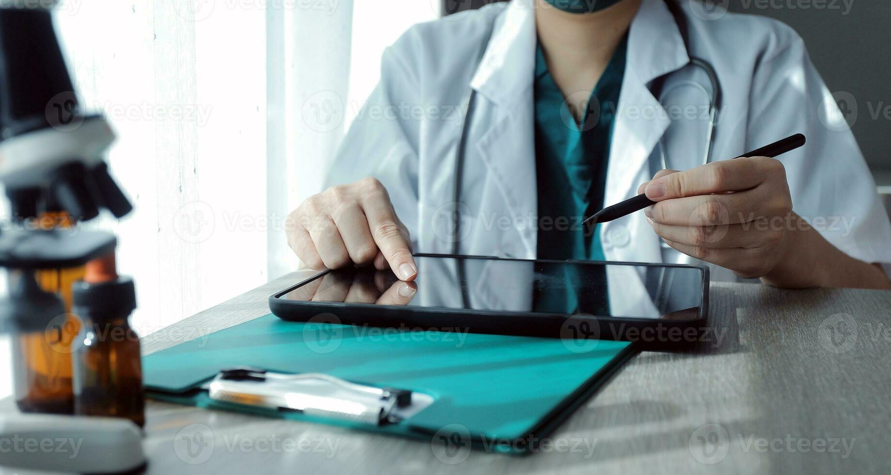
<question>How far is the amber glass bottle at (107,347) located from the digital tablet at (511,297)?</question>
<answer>roughly 10.4 in</answer>
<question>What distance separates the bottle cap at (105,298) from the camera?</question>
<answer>roughly 14.5 in</answer>
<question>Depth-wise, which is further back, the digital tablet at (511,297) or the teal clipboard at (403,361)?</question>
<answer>the digital tablet</answer>
